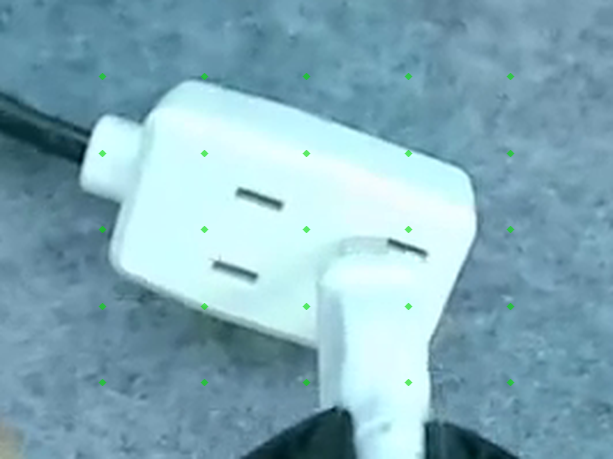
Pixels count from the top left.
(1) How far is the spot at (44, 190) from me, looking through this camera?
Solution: Maybe 6.3 in.
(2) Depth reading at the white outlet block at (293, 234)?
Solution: Depth: 5.9 in.
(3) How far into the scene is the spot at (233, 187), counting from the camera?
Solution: I'd estimate 5.8 in.
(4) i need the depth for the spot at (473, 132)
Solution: Roughly 5.9 in.
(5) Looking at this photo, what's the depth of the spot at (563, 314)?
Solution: Around 6.4 in.
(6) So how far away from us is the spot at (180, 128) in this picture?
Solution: Around 5.6 in.
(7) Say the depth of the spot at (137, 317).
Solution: That's 6.7 in.
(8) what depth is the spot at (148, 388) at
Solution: 6.9 in.
